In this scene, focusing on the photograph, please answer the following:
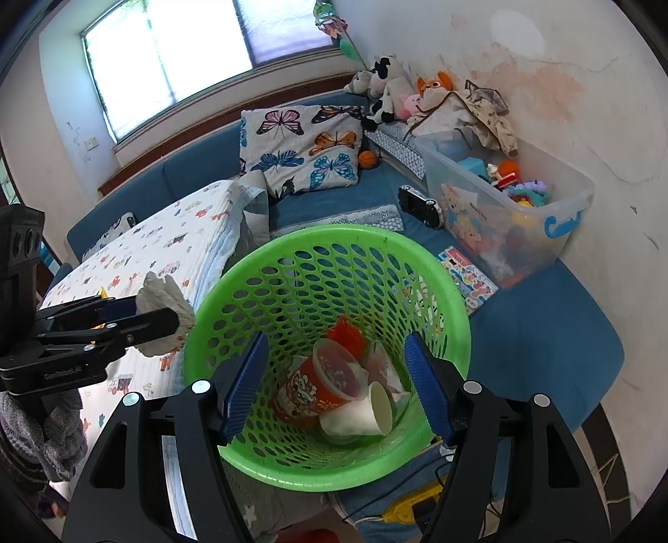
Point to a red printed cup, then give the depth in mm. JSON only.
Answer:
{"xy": [309, 389], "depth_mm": 271}

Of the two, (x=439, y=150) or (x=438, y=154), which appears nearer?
(x=438, y=154)

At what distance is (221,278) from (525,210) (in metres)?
0.47

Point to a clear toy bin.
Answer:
[522,209]

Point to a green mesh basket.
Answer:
(334, 234)

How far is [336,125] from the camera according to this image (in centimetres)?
105.0

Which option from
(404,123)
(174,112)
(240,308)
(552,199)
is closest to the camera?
(240,308)

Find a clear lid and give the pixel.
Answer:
[334, 368]

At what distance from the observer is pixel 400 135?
0.89 m

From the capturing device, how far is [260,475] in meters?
0.13

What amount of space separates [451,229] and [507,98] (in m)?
0.45

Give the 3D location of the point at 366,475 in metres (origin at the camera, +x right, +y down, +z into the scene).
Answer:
(0.020, 0.134, 0.127)

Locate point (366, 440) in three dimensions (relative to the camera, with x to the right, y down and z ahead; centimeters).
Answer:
(4.2, 23.7, 29.8)

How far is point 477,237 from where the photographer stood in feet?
1.76

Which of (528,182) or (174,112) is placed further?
(174,112)

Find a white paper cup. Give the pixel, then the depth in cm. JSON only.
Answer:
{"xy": [368, 414], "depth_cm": 27.4}

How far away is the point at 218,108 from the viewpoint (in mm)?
1496

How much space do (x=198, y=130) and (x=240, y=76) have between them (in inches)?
23.19

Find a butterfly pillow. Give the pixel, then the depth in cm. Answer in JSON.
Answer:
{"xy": [301, 146], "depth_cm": 105.0}

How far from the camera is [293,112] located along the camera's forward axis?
1.02m

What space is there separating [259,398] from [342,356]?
0.403 feet

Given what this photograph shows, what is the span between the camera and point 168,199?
1.17m

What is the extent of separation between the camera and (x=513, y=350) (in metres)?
0.41
